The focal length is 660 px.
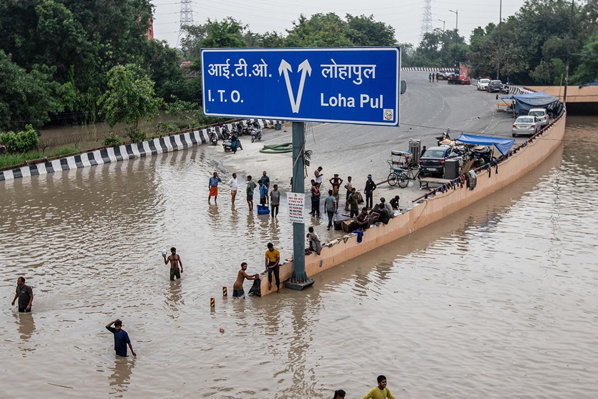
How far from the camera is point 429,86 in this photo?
2950 inches

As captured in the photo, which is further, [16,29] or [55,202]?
[16,29]

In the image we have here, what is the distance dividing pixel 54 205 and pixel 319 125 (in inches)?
1032

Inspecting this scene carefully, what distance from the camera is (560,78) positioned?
77470 mm

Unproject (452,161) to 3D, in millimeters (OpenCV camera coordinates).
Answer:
(6695, -1645, 28733)

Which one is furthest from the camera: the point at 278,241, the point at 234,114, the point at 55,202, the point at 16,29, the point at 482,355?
the point at 16,29

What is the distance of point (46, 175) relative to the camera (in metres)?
32.7

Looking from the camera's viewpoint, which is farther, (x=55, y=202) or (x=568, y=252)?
(x=55, y=202)

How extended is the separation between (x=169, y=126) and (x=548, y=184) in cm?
2392

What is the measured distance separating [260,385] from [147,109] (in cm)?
3114

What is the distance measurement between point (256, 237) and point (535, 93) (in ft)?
114

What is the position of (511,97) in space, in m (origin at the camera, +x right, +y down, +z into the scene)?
(16.80, -8.03, 52.13)

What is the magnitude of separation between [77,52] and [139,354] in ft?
139

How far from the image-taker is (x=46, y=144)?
129 feet

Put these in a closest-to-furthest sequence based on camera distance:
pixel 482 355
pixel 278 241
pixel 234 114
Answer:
pixel 482 355, pixel 234 114, pixel 278 241

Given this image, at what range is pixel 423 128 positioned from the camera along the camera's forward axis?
151 ft

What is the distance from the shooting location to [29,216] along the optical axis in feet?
80.7

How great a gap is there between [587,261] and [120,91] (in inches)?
1137

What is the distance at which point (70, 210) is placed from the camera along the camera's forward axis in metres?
25.6

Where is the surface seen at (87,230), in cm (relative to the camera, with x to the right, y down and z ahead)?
(-716, 104, 2280)

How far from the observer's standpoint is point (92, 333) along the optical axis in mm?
14459

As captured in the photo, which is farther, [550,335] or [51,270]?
[51,270]

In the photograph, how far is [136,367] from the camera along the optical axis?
12.9 meters
